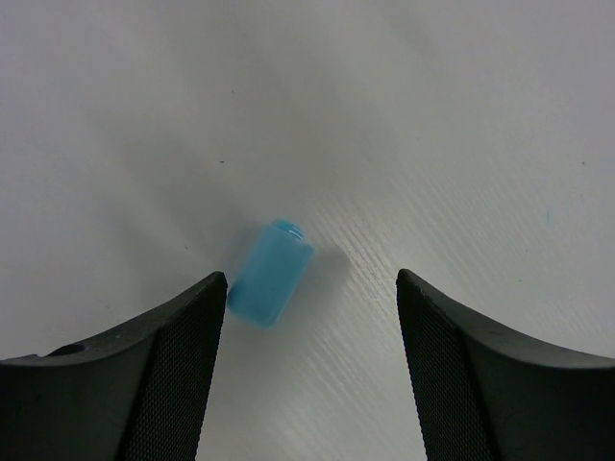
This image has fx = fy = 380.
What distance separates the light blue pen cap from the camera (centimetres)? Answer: The light blue pen cap sits about 15.2 centimeters away.
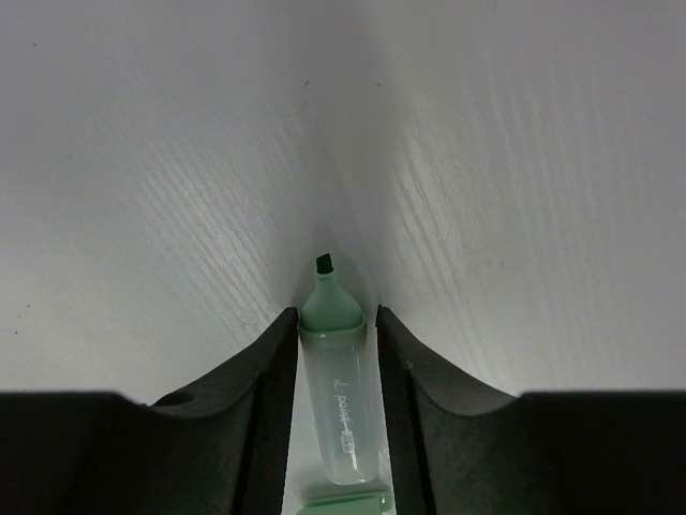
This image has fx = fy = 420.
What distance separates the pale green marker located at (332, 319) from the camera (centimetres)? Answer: The pale green marker located at (332, 319) sits about 14.2 centimeters away.
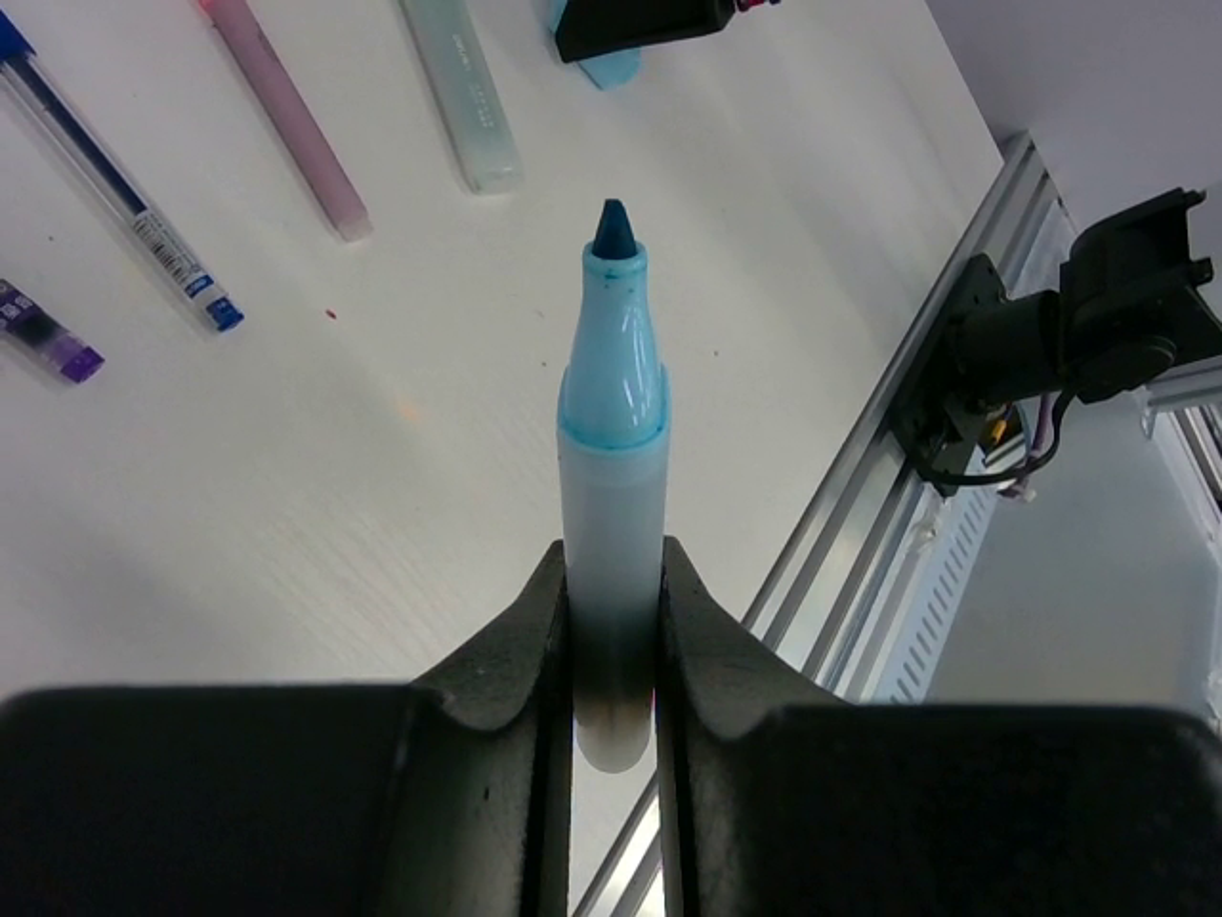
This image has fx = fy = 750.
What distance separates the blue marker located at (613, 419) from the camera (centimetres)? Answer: The blue marker located at (613, 419) sits about 8.9 centimeters away.
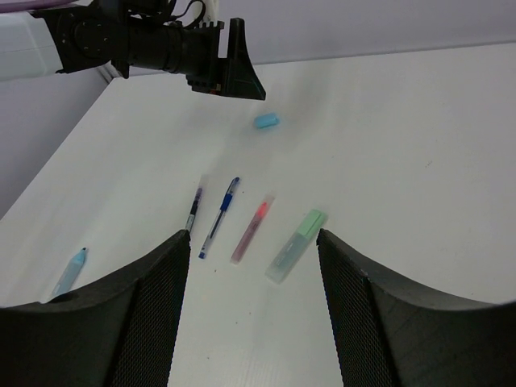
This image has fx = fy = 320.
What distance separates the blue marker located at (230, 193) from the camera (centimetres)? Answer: The blue marker located at (230, 193) sits about 52.0 centimeters away.
